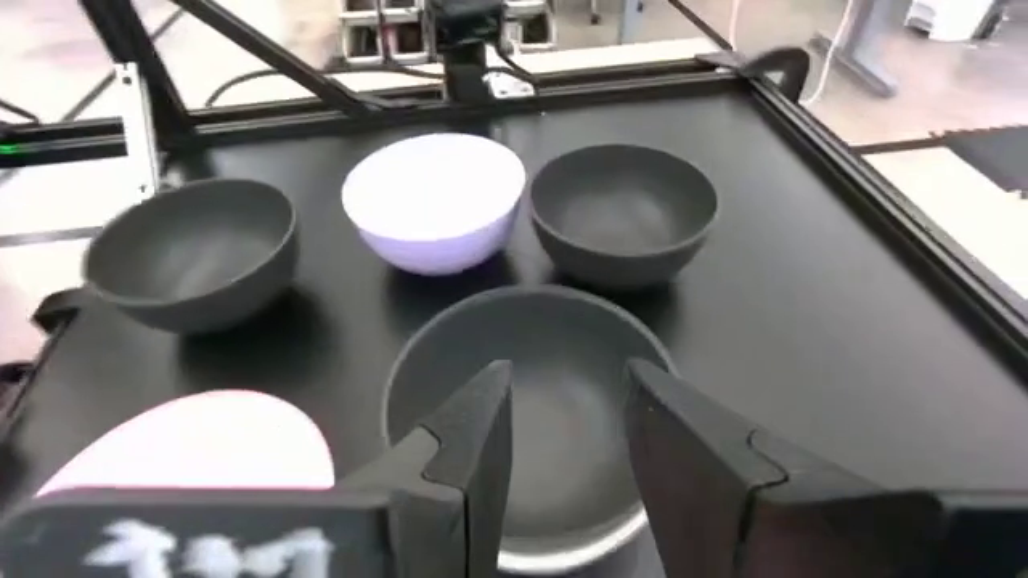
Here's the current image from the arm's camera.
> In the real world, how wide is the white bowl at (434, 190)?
Approximately 139 millimeters
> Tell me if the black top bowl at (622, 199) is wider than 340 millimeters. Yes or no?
No
